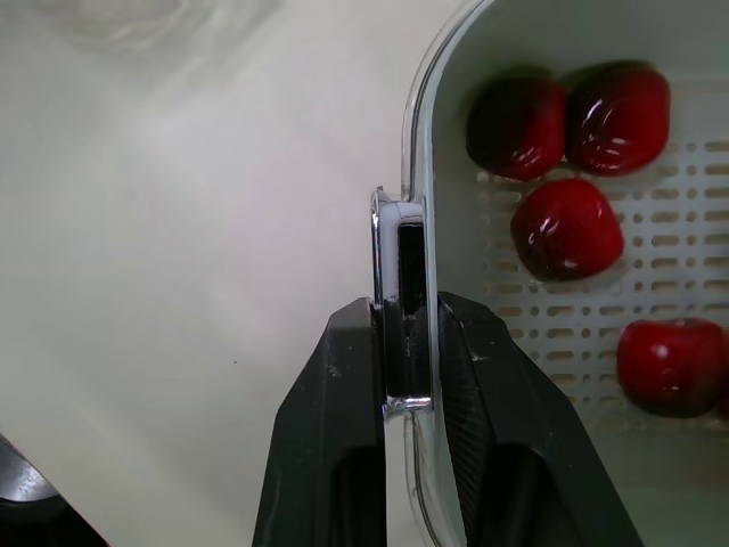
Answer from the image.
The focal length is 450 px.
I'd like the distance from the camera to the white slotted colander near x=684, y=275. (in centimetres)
about 15.4 cm

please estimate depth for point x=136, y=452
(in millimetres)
about 178 mm

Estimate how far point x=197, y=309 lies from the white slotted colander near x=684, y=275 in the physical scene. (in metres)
about 0.177 m

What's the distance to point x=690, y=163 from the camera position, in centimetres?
about 14.9 cm

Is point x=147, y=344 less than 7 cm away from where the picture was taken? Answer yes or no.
no

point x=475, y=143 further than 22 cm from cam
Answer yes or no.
no

